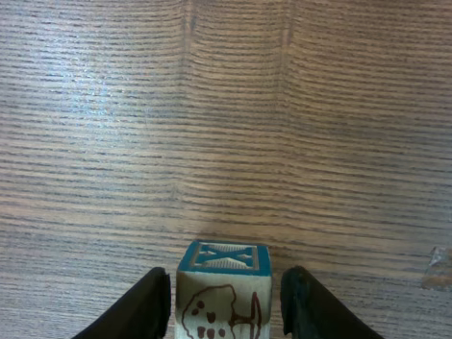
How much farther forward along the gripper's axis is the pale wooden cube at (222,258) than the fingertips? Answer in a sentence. Moving straight along its axis, the tool tip reaches the level of the pale wooden cube at (222,258) after 0.4in.
